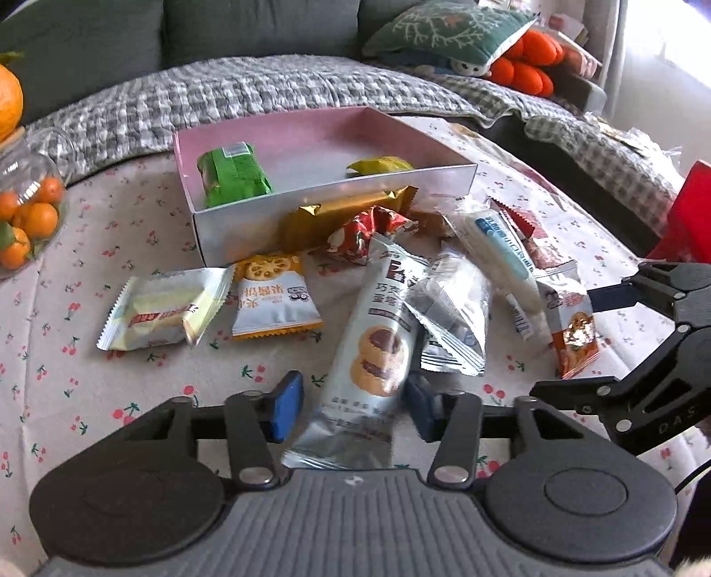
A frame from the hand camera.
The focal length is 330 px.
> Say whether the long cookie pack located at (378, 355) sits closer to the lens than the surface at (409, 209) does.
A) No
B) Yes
B) Yes
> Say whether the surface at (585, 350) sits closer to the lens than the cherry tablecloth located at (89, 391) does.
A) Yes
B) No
B) No
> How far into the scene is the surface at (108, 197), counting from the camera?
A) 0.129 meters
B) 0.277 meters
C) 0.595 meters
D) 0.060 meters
B) 0.277 meters
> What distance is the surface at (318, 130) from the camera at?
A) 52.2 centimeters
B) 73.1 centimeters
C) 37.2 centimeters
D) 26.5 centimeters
C) 37.2 centimeters
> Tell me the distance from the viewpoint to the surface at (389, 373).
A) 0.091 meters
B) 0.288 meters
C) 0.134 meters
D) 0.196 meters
C) 0.134 meters
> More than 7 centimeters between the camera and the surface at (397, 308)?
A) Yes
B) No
A) Yes
